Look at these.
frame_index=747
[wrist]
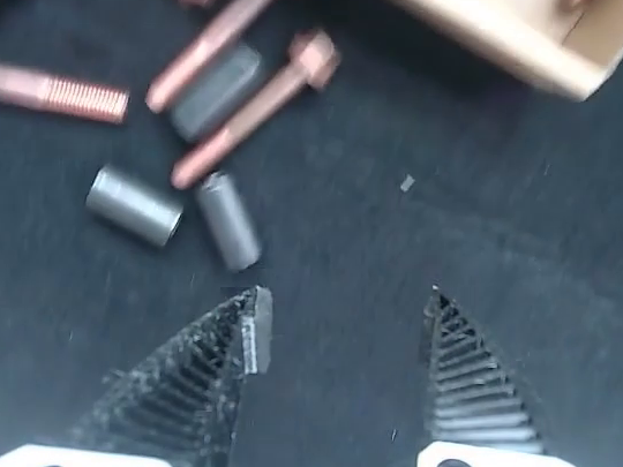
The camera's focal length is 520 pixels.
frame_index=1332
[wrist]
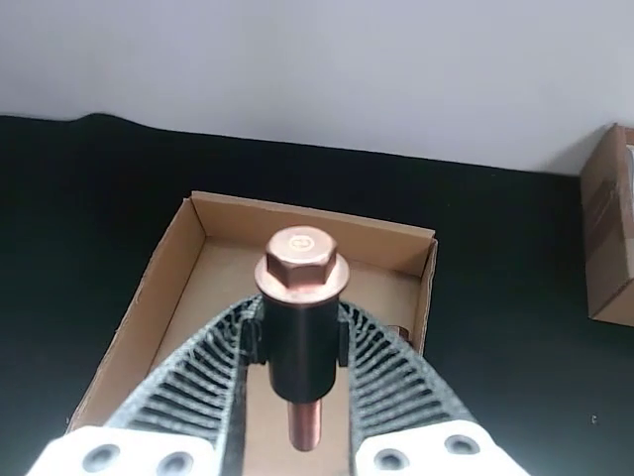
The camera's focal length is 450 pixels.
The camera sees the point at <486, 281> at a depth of two hundred ninety-five millimetres.
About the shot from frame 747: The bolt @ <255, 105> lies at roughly one hundred ninety-eight millimetres from the camera.
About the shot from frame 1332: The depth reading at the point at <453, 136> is three hundred thirty-nine millimetres.
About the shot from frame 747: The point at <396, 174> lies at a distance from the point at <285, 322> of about eighty-one millimetres.
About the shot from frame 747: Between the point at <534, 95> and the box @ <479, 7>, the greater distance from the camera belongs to the point at <534, 95>.
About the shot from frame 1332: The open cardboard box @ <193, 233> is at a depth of three hundred four millimetres.
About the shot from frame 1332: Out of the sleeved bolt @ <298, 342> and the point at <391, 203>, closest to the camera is the sleeved bolt @ <298, 342>.
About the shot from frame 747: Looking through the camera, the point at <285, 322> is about two hundred thirty-three millimetres away.
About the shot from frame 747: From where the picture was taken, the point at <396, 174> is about two hundred twelve millimetres away.
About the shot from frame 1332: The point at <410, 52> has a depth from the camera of two hundred ninety millimetres.
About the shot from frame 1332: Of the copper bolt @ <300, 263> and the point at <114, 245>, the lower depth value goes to the copper bolt @ <300, 263>.
